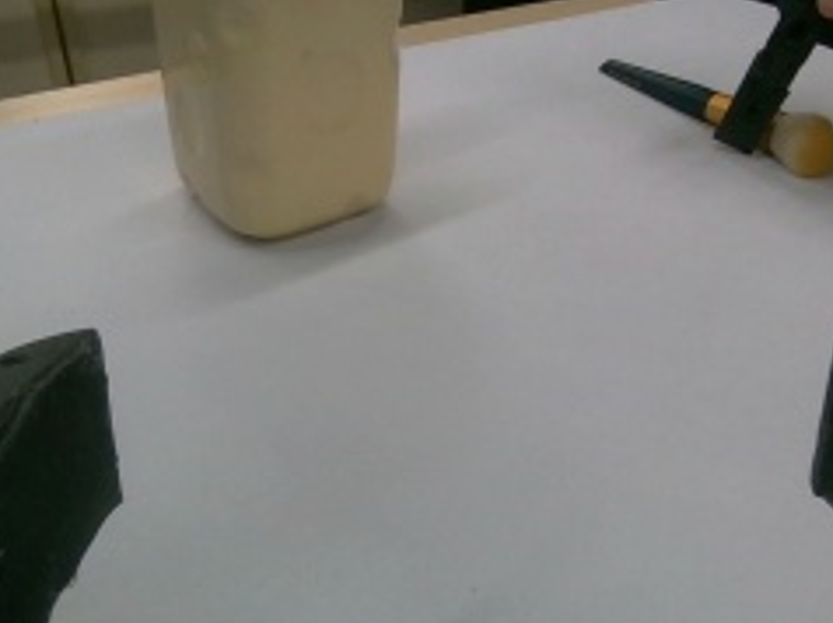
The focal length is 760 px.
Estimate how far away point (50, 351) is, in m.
0.083
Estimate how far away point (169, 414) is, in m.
0.239
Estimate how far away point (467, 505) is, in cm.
21.4
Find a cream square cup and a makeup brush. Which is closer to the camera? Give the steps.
Cream square cup: pixel (278, 36), depth ~ 26.8 cm
Makeup brush: pixel (803, 141), depth ~ 38.4 cm
Compare the depths: 26.8 < 38.4
Closer: cream square cup
